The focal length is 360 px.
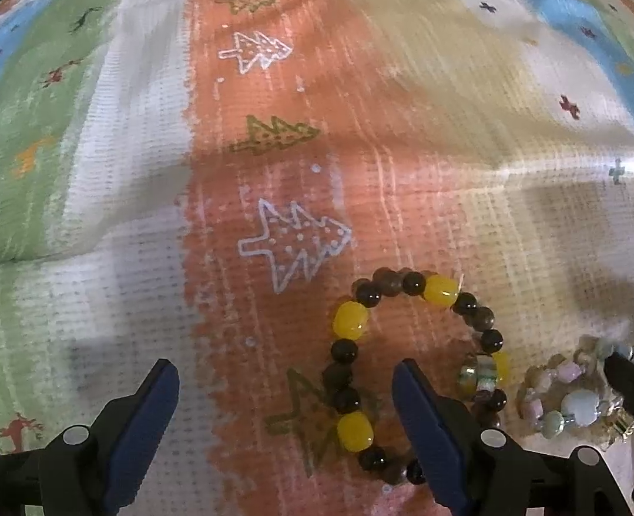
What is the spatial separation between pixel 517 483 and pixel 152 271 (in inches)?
5.18

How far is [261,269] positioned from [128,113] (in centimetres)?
12.1

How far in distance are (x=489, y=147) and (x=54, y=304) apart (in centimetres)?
20.2

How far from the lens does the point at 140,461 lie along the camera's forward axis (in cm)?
7.1

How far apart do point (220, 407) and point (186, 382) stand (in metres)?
0.01

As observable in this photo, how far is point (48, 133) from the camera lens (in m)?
0.16

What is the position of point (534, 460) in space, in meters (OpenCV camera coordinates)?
(0.055, 0.048, 0.067)

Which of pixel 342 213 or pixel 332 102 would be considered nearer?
pixel 342 213

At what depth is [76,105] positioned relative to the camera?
16.8 centimetres

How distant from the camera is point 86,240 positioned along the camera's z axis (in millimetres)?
127

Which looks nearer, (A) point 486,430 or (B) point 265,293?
(A) point 486,430

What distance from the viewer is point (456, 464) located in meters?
0.07

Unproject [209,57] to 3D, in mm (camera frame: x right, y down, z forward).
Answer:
(-60, -118, 181)

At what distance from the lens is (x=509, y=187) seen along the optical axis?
0.492 ft

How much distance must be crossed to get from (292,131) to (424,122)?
0.210 ft

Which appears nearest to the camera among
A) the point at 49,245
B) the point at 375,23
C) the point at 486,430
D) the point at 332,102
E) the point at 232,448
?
the point at 486,430

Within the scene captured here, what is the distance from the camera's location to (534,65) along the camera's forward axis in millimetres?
186

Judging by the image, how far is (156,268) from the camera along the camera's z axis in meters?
0.12

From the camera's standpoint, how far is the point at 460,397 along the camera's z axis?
4.77 inches

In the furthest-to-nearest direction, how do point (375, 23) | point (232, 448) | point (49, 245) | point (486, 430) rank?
point (375, 23)
point (49, 245)
point (232, 448)
point (486, 430)

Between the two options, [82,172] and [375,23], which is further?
[375,23]

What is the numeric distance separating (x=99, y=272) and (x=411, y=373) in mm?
117

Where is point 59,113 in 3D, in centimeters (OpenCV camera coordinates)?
(-15.4, -9.1, 16.6)
